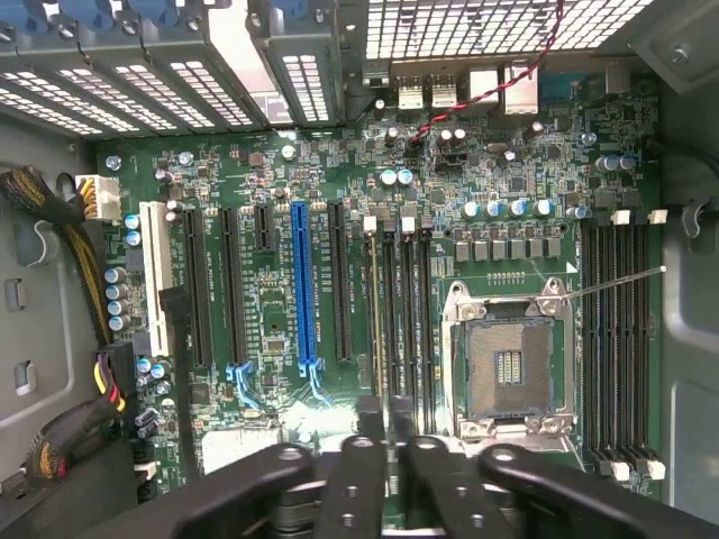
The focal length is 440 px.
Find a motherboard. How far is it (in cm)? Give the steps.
Position in the image: (363, 258)
Opposite edges: (108, 282), (660, 284)
Span in the image = √((660 - 108)² + (284 - 282)²) = 552 px
Physical span ≈ 31.9 cm
Distance = focal length · physical span / span in the image = 440 · 31.9 / 552 = 25.4 cm
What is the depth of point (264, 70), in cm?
16.9
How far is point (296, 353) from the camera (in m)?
0.259
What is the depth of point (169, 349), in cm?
24.5
